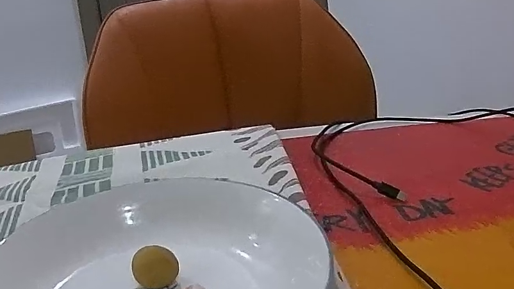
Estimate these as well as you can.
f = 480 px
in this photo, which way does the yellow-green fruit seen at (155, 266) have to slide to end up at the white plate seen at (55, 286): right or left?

left

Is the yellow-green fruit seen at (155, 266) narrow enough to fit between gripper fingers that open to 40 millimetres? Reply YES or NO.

YES

